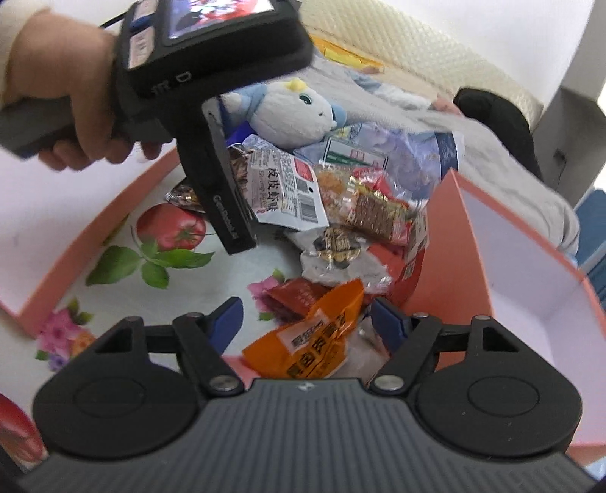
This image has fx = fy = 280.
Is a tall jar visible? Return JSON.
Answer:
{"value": false}
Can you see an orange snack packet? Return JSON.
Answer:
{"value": true}
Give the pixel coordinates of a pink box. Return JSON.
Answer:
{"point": [447, 257]}
